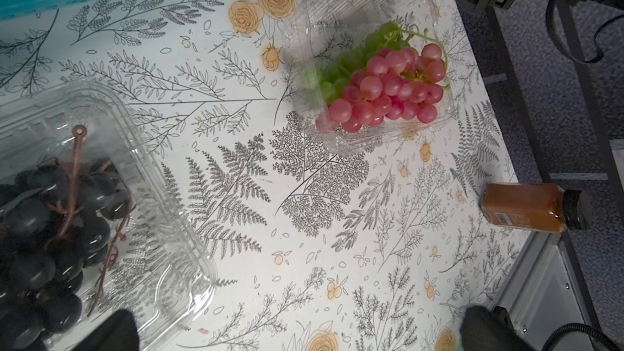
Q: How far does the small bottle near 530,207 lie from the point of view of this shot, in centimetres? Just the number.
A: 40.1
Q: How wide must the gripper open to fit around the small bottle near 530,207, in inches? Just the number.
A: 2.1
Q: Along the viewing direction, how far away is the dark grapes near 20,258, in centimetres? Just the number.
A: 16.3
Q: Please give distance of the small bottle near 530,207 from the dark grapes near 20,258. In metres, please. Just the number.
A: 0.480
